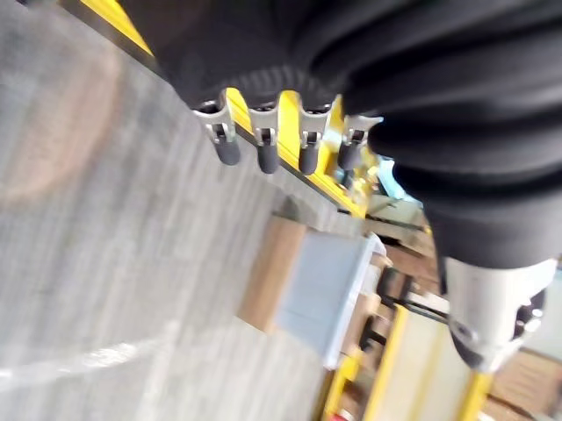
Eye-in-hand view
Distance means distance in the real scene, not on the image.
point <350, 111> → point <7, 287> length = 753 mm
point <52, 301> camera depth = 625 mm
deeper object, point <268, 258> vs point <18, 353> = point <268, 258>
